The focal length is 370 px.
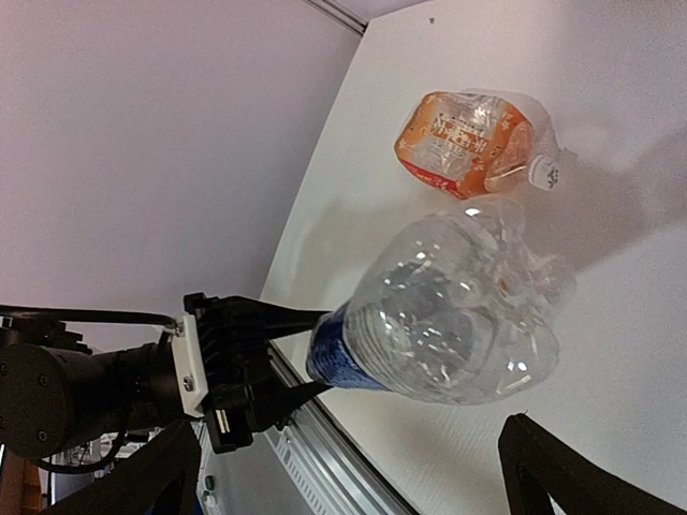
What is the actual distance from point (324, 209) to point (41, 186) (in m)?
0.544

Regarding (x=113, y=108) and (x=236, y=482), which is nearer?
(x=113, y=108)

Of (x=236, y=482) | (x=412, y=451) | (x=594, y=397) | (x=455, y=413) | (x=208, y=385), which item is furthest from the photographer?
(x=236, y=482)

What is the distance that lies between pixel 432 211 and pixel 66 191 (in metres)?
0.635

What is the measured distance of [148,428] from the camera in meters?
0.203

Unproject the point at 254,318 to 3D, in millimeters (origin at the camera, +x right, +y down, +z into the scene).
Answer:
(-57, 40, 227)

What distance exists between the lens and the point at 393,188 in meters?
0.511

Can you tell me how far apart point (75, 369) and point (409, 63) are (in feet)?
1.978

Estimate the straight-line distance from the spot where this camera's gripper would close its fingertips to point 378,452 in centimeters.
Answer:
37.5

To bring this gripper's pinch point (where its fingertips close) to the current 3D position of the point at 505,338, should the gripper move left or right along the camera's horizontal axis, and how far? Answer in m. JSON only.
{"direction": "right", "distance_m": 0.040}

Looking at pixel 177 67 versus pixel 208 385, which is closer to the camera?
pixel 208 385

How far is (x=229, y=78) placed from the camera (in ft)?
2.125

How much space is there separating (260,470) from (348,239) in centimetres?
47.2

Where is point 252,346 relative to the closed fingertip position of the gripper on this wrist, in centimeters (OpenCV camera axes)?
(-5.9, 0.3, 12.5)

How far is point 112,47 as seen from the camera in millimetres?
503

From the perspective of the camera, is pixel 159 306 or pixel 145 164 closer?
pixel 145 164

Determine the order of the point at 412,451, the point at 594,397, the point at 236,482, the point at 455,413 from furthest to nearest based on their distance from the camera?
1. the point at 236,482
2. the point at 412,451
3. the point at 455,413
4. the point at 594,397

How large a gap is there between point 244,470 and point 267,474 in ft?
0.358

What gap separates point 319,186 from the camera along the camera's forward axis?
677mm

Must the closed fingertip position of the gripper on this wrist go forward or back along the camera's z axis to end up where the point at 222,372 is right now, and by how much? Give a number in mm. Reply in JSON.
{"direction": "forward", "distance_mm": 109}

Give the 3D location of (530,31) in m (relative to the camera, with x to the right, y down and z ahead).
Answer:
(0.237, -0.287, 0.366)

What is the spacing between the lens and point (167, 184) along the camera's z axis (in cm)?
64.5

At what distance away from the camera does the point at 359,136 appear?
0.612 metres

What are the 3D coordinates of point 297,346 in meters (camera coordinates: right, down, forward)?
(-0.080, 0.153, 0.607)

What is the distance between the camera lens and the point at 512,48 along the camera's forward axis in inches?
15.19

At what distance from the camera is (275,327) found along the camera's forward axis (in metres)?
0.246

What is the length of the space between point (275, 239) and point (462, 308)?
0.748 m
